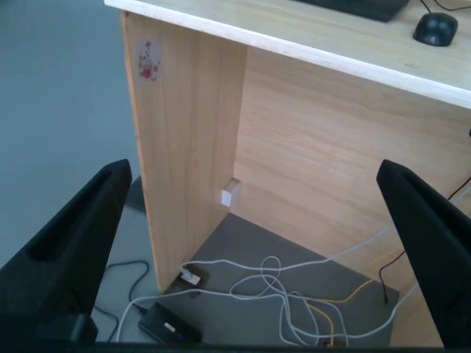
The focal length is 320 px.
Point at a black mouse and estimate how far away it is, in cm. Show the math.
Location: (435, 32)
Edge pixels: (419, 22), (453, 36)
Apparent size = sqrt((453 - 419)^2 + (36 - 22)^2) = 37 px
Actual size: about 5.0 cm
Depth = focal length * actual size / apparent size = 320 * 5.0 / 37 = 43.2 cm
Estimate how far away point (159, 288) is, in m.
1.126
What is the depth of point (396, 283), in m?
1.149
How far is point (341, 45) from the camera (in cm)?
38.4
